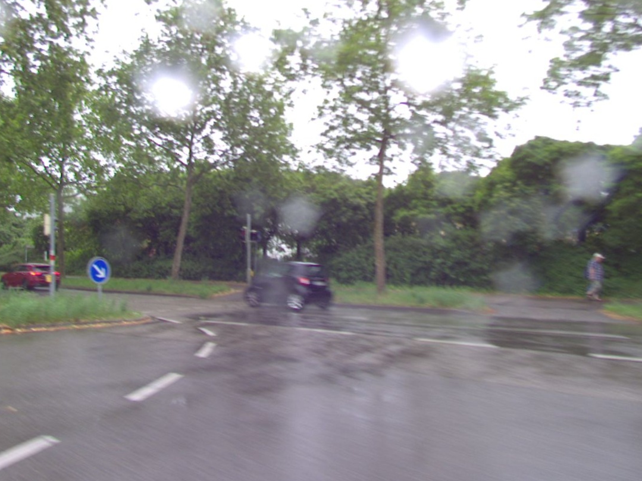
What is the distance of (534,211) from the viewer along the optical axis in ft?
78.3

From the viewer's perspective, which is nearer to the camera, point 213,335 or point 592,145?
point 213,335

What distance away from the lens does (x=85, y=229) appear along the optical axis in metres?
42.7

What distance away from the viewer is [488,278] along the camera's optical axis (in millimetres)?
24978

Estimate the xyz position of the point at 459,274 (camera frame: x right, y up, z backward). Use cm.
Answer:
(589, -142, -2608)

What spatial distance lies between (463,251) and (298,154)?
850cm

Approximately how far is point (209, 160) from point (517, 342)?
642 inches

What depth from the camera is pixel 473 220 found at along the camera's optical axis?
31.7 meters

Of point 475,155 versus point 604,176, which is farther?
point 604,176

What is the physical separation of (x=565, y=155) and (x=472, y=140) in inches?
228

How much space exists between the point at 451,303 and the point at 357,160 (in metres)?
8.75

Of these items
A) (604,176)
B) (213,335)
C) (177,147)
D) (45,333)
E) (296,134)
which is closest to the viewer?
(213,335)

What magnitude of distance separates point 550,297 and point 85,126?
91.2ft

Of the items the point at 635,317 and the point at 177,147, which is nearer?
the point at 635,317

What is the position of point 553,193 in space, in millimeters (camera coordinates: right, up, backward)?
(10455, 2070, -27675)

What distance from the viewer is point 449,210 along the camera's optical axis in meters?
28.9

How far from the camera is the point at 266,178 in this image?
30.0 m

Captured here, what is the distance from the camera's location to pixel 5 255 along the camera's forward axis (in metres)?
62.8

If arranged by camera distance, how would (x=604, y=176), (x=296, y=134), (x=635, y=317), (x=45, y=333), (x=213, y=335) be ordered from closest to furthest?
(x=213, y=335), (x=45, y=333), (x=635, y=317), (x=604, y=176), (x=296, y=134)

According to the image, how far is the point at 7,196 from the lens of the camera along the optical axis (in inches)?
1802

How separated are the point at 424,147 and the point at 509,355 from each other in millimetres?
8699

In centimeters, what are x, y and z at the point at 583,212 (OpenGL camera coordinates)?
(1012, 106, -2382)

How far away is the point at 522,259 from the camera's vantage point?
24.8 meters
